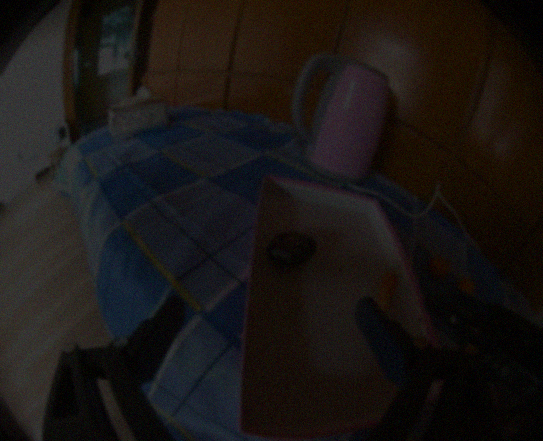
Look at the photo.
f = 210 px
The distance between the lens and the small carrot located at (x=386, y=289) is 20.4 centimetres.
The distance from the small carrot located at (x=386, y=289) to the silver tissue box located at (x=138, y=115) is 62.9 centimetres.
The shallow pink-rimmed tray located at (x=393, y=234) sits 25.3 centimetres from the camera.
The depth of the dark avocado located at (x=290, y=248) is 20.0 centimetres.
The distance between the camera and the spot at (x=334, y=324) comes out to 17.7 centimetres.
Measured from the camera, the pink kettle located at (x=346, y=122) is 31.3 centimetres away.
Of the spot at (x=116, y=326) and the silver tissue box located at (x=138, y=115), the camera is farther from the silver tissue box located at (x=138, y=115).
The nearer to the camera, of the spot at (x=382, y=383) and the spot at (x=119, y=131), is the spot at (x=382, y=383).
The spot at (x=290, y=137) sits 51.4 centimetres from the camera.
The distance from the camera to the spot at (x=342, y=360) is 15.2 centimetres.
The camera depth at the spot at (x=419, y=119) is 35.6 centimetres.
